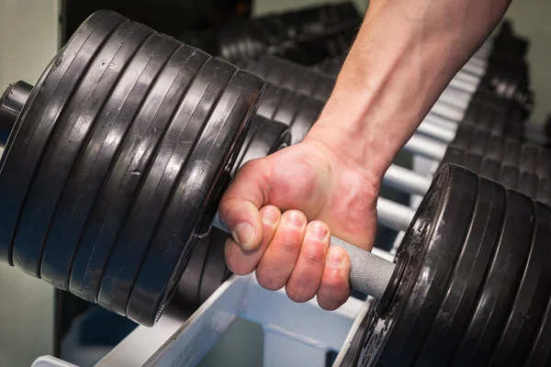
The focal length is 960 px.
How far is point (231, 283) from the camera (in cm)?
93.7
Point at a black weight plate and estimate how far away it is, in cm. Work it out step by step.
Pixel: (70, 144)
Edges: (16, 265), (127, 21)
Span in the image = √((127 − 16)² + (265 − 21)²) = 268 px
Actual span ≈ 20.8 cm
Distance = focal length × actual span ÷ span in the image = 960 × 20.8 ÷ 268 = 74.5 cm
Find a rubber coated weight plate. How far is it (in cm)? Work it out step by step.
Pixel: (151, 191)
Edges: (103, 305), (220, 61)
Span in the image = √((220 − 103)² + (305 − 61)²) = 271 px
Actual span ≈ 21.2 cm
Distance = focal length × actual span ÷ span in the image = 960 × 21.2 ÷ 271 = 75.1 cm
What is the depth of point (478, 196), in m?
0.777
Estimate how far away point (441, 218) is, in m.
0.755
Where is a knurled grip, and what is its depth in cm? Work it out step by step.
Pixel: (361, 265)
Edges: (216, 216), (388, 278)
Span in the image = √((388 − 216)² + (278 − 216)²) = 183 px
Actual span ≈ 15.4 cm
Distance = focal length × actual span ÷ span in the image = 960 × 15.4 ÷ 183 = 80.8 cm
